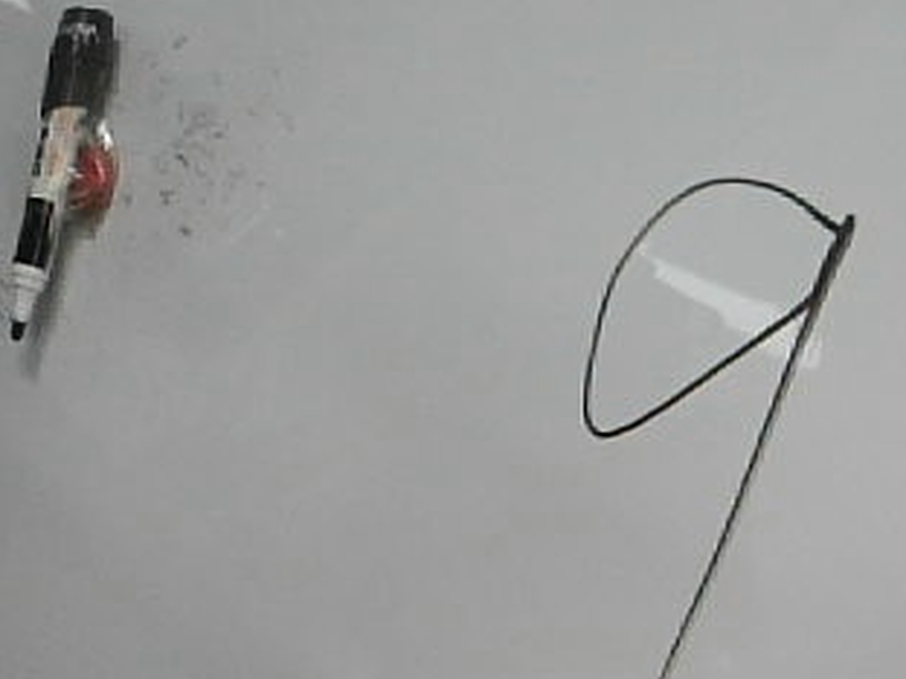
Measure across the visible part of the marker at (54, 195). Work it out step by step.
True size ≈ 12.7 cm
Opposite edges: (33, 312), (89, 9)
Size in the image = √((89 − 33)² + (312 − 9)²) = 308 px
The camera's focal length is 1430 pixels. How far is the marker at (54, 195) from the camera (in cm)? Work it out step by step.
Depth = focal length × true size ÷ size in the image = 1430 × 12.7 ÷ 308 = 59.0 cm
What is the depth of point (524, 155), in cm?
49.8
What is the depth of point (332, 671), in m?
0.523
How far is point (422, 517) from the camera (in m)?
0.508
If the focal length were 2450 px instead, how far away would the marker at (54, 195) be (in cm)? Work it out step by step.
Depth = focal length × true size ÷ size in the image = 2450 × 12.7 ÷ 308 = 101.0 cm
